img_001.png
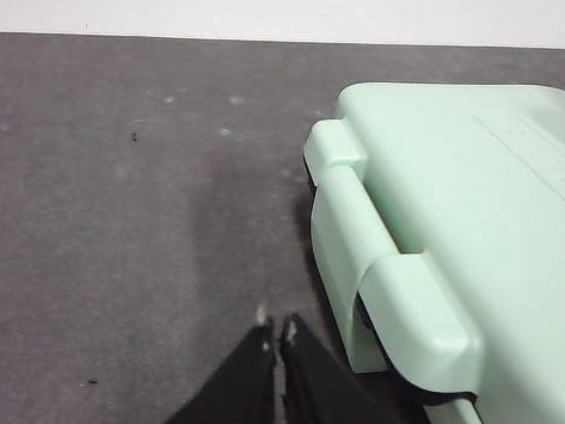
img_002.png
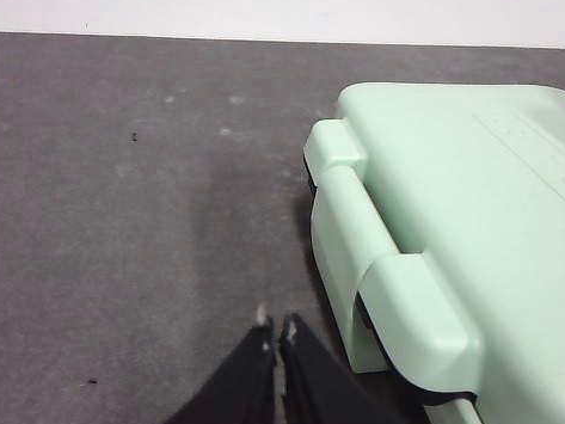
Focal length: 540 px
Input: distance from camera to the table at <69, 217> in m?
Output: 0.344 m, roughly.
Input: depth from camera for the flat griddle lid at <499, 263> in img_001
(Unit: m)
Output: 0.200 m.
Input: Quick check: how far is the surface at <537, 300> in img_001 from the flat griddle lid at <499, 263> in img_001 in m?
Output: roughly 0.020 m
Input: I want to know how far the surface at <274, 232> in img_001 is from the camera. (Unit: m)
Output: It's roughly 0.350 m from the lens.
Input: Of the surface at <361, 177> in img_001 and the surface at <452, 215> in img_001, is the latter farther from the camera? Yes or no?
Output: No.
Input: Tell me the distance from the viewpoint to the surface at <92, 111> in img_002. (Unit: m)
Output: 0.476 m.
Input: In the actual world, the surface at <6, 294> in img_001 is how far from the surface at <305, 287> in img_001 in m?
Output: Roughly 0.158 m.
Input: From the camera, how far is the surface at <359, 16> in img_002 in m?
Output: Roughly 0.702 m.
